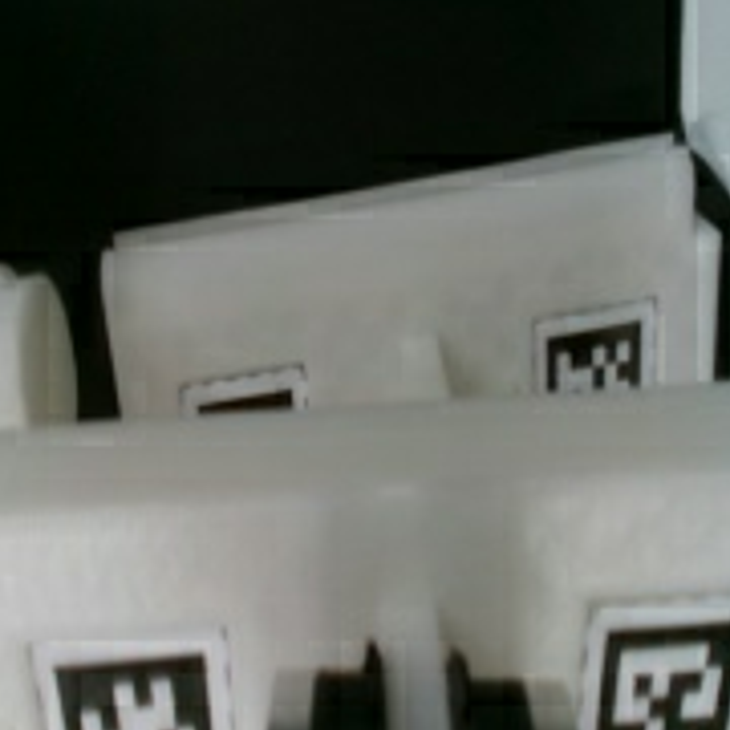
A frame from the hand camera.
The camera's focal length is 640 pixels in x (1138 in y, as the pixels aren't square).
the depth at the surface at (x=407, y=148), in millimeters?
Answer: The surface at (x=407, y=148) sits about 138 millimeters away.
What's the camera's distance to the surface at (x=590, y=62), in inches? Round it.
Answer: The surface at (x=590, y=62) sits about 5 inches away.
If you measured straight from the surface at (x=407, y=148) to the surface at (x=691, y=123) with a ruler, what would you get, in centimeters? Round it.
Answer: Close to 6 centimeters.
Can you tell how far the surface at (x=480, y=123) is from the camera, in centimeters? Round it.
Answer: Roughly 14 centimeters from the viewpoint.
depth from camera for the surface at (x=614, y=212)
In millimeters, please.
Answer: Looks like 130 millimeters.
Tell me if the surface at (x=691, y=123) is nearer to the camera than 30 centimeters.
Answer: Yes
